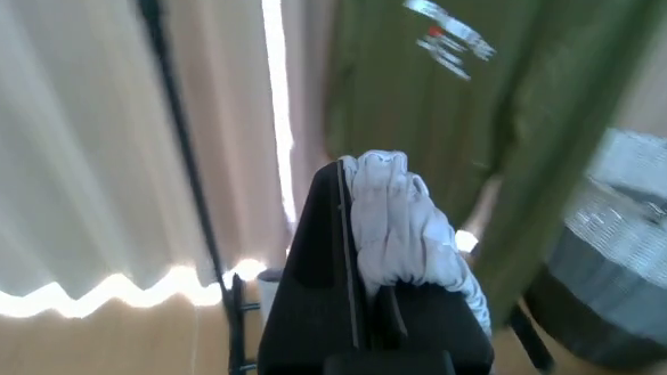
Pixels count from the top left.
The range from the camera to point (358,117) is 72.1 centimeters.
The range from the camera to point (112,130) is 72.2 centimeters.
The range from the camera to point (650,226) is 68.2 centimeters.
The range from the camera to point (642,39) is 37.0 centimeters.
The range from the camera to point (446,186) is 62.7 centimeters.
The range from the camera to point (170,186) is 83.7 centimeters.
